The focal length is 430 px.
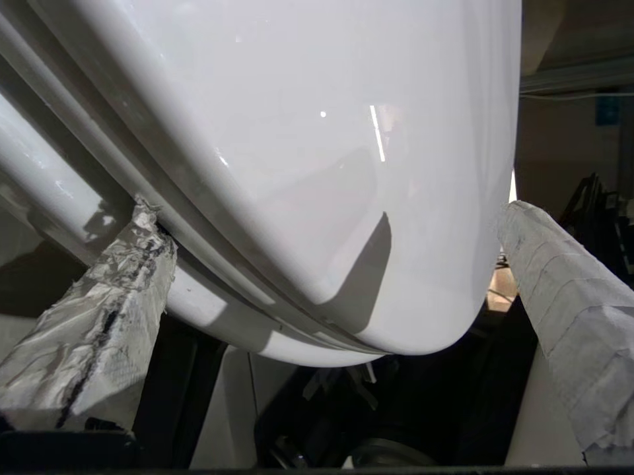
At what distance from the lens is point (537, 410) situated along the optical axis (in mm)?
322

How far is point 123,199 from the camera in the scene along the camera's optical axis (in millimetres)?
116

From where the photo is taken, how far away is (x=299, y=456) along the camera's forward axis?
1.616 ft

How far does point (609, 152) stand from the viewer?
112.3 centimetres

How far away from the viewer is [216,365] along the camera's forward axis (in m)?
0.396

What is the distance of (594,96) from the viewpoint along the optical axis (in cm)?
111.4

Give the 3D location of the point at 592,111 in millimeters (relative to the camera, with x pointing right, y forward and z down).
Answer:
(701, 1123, -322)

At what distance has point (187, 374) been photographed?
0.377 m

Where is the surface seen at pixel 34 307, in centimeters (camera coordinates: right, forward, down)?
(-31.3, 46.4, 7.7)

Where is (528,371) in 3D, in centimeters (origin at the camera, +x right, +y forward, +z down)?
(17.2, 35.5, 10.9)

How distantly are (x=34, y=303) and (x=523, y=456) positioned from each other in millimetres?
490

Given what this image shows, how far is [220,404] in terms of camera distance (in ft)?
1.370

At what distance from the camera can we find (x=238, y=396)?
438 millimetres
